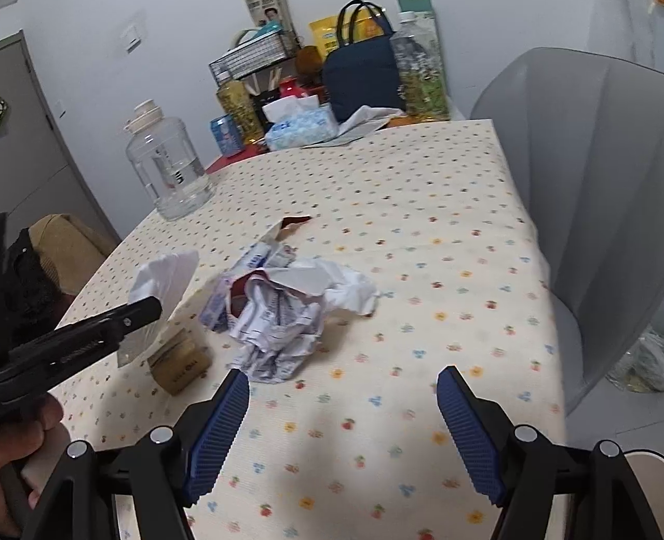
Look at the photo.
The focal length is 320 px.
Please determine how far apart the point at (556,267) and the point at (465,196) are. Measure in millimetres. Approx. 354 millimetres.
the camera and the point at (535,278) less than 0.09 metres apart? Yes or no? No.
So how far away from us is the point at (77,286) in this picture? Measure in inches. Approx. 22.2 inches.
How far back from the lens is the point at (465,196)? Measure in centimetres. Approx. 31.9 centimetres.
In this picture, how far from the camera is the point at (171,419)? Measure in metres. Approx. 0.205 metres.
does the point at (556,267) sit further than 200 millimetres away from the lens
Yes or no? Yes.
